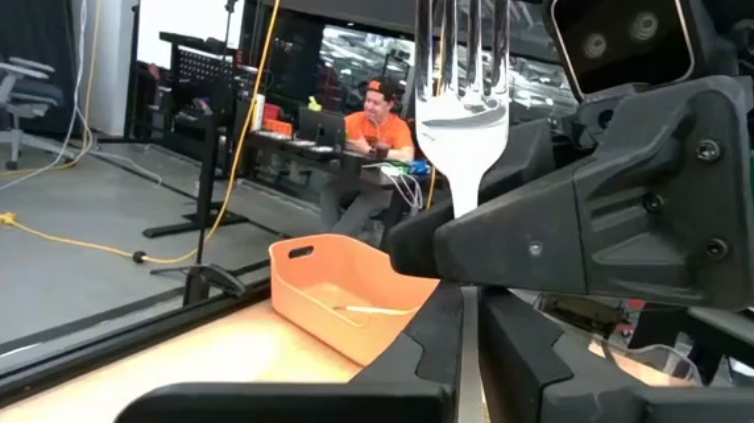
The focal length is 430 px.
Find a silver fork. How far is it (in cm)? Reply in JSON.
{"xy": [462, 120], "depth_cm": 11.4}
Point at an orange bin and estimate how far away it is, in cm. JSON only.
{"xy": [340, 294], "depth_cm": 61.1}
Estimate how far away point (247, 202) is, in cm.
354.2
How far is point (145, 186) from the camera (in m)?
3.412
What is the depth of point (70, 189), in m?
2.960
